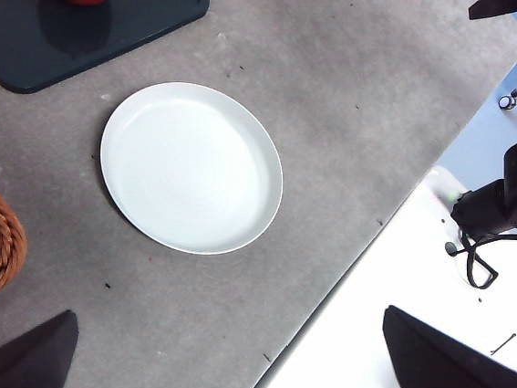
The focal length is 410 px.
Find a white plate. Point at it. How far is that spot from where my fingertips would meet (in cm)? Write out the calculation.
Where the fingertips would meet: pixel (235, 319), depth: about 12.3 cm
White plate: pixel (191, 168), depth: about 42.4 cm
Forward = object depth - fingertip depth = 42.4 - 12.3 = 30.1 cm
Right of the fingertips: about -4.2 cm
Down from the fingertips: about -8.2 cm
Distance = sqrt(forward^2 + right^2 + down^2) = sqrt(30.1^2 + (-4.2)^2 + (-8.2)^2) = 31.5 cm
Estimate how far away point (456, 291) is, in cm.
50.4
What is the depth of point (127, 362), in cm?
34.3
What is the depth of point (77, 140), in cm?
39.1
